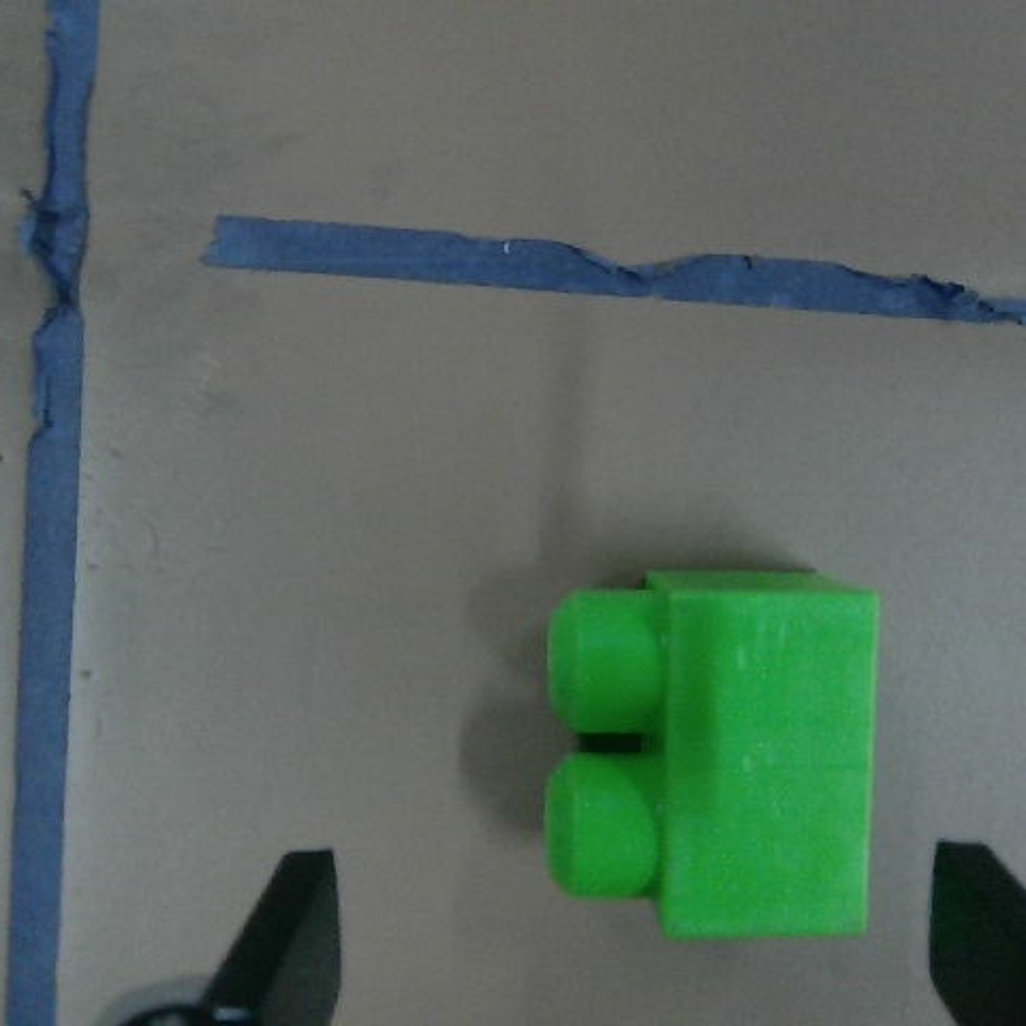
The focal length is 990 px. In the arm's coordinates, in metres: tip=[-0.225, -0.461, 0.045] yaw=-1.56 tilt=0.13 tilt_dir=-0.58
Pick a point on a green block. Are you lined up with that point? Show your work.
Green block: at (738, 674)
Where the gripper would land: (616, 837)
Error right in the image ≈ 0.021 m
Error up in the image ≈ 0.030 m
Image right, in the arm's axes = (cos(yaw), sin(yaw)) = (cos(-1.56), sin(-1.56)) = (0.011, -1.000)
Image up, in the arm's axes = (-sin(yaw), cos(yaw)) = (1.000, 0.011)
Move = error right × image right + error up × image up = 0.021 × (0.011, -1.000) + 0.030 × (1.000, 0.011) = (0.030, -0.021) m
New position = tip + move = (-0.225, -0.461) + (0.030, -0.021) = (-0.195, -0.482) m
Length of the move = √(0.030² + (-0.021)²) = 0.037 m
Lined up (within 0.02 m)? 0.037 ≥ 0.02, so no
